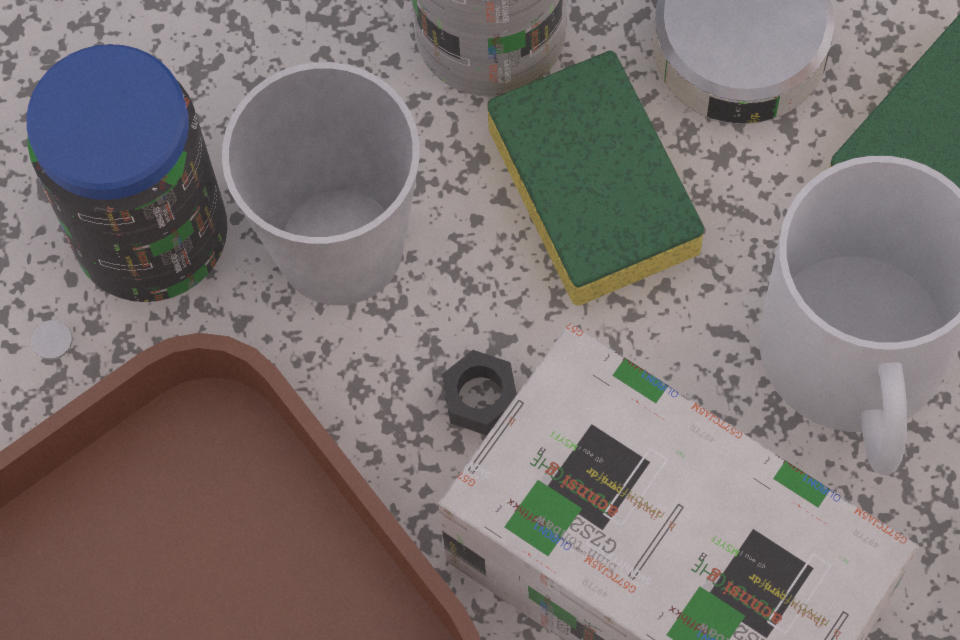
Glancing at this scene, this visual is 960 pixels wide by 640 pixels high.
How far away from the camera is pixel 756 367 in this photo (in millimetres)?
1197

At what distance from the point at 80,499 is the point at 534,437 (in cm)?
22.8

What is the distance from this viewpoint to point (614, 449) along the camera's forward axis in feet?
3.56

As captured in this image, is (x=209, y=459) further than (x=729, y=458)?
Yes

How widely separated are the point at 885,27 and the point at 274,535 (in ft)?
1.27

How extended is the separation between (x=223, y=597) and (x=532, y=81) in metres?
0.29

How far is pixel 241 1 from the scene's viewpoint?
127.0 cm

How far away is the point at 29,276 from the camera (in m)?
1.22

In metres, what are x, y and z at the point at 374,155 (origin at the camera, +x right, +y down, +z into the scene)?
(-0.049, -0.076, 1.189)

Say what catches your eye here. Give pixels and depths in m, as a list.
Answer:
- box (657, 517): 1.074 m
- mug (869, 287): 1.205 m

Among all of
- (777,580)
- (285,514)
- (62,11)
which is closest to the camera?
(777,580)

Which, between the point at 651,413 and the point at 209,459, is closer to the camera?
the point at 651,413

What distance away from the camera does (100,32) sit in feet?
4.15

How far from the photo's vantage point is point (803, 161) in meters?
1.23

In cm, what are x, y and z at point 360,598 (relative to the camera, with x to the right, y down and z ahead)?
(-5.4, 12.5, 116.1)

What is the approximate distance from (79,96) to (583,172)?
0.791 feet

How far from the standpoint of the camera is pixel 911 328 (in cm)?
119.8

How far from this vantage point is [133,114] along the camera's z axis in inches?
43.32
